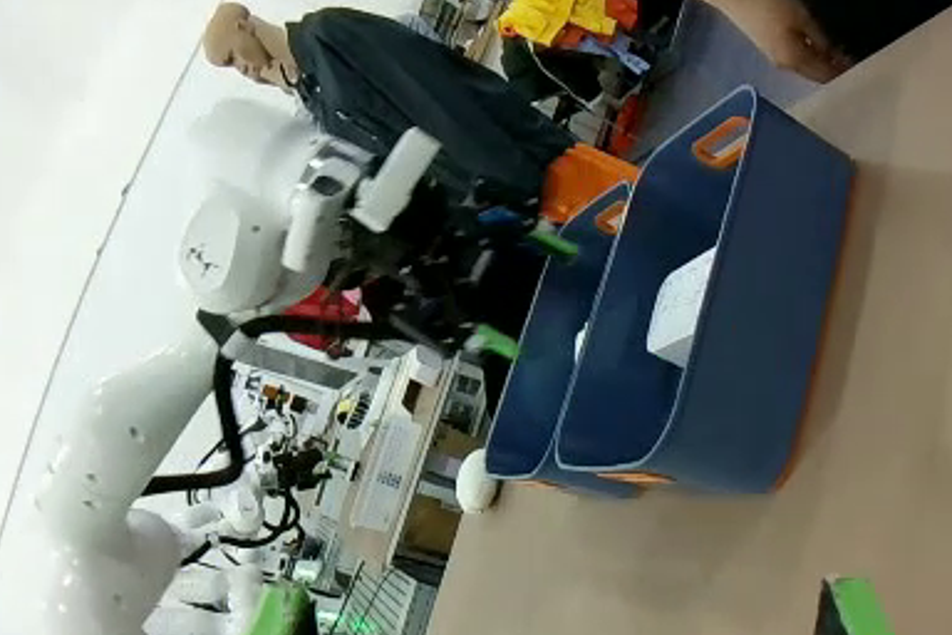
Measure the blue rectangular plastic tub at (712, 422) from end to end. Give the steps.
Actual span ≈ 25.5 cm
Opposite edges: (666, 479), (761, 101)
Span in the image = √((761 - 666)² + (479 - 101)²) = 390 px
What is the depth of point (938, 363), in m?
0.458
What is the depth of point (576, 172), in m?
2.310
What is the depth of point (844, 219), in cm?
59.7
